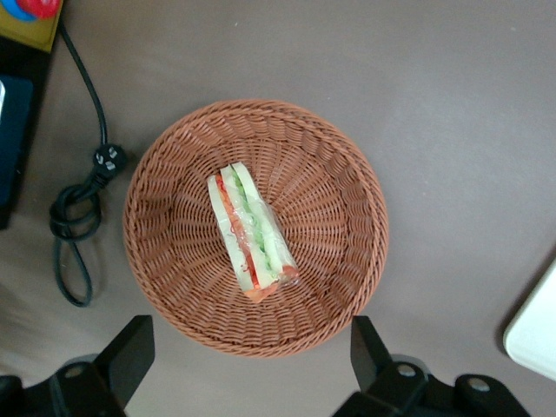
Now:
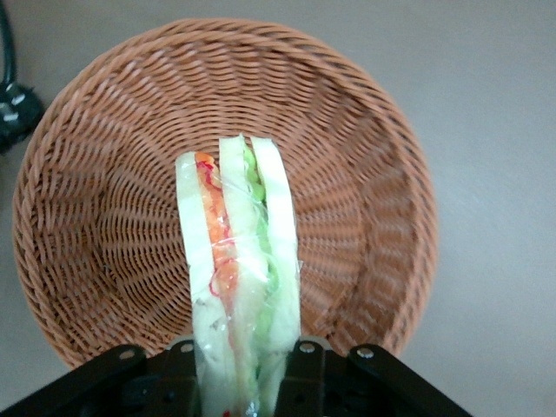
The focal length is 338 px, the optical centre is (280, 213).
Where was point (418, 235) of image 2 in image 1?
[375, 226]
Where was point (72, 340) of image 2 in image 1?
[165, 303]
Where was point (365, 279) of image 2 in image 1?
[347, 253]
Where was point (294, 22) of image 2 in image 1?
[288, 82]
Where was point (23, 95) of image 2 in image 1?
[115, 152]
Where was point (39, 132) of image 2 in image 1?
[135, 179]
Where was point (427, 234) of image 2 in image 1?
[381, 224]
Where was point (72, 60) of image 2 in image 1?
[141, 122]
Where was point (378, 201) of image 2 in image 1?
[351, 202]
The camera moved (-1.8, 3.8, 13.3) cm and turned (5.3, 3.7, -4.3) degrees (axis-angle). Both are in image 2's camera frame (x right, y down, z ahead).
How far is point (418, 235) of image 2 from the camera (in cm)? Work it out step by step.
Same point in image 1: (375, 226)
Lens distortion: small
Without the rotation = (375, 226) rotated by (-5.3, -3.7, 4.3) degrees = (350, 263)
Disparity in x = 350 - 418 = -68 px
Pixels from centre = 350 - 280 = 70 px
Depth = (focal length * move right - pixels from centre * move ahead) / disparity = (338 * (-1.8) - 70 * 13.3) / (-68) = (-608.4 - 931) / (-68) = -1539.4 / (-68) = 22.6 cm
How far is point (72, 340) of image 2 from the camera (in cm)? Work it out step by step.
Same point in image 1: (165, 303)
Lens distortion: small
Without the rotation = (165, 303) rotated by (-5.3, -3.7, 4.3) degrees = (128, 330)
Disparity in x = 128 - 72 = 56 px
Pixels from centre = 128 - 280 = -152 px
Depth = (focal length * move right - pixels from centre * move ahead) / disparity = (338 * (-1.8) - (-152) * 13.3) / 56 = (-608.4 - (-2021.6)) / 56 = 1413.2 / 56 = 25.2 cm
